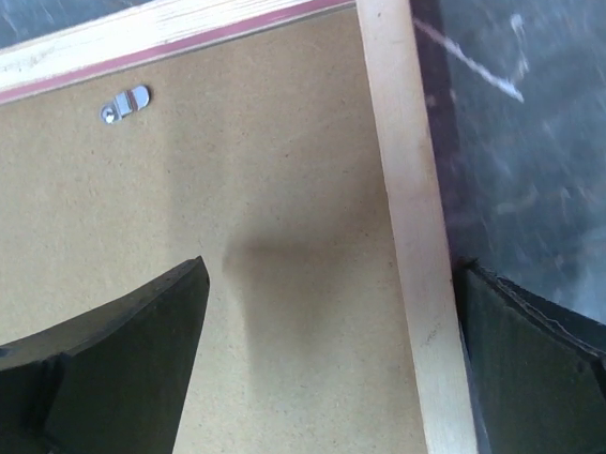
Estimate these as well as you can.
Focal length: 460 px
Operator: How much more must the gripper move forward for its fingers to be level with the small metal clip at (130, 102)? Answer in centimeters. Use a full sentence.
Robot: Along the tool axis, the small metal clip at (130, 102) sits beyond the tool tip by 6.1 cm.
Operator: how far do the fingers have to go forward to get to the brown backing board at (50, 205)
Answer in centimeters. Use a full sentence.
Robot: The approach-axis offset between the TCP and the brown backing board at (50, 205) is 3.8 cm.
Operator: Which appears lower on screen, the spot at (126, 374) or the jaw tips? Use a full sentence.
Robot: In the picture, the spot at (126, 374) appears lower than the jaw tips.
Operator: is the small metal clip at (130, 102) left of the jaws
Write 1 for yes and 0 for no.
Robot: 1
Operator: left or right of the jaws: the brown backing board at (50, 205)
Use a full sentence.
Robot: For alignment with the brown backing board at (50, 205), the direction of travel is left.
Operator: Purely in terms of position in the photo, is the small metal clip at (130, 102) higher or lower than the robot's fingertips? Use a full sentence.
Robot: The small metal clip at (130, 102) is higher in the photo.
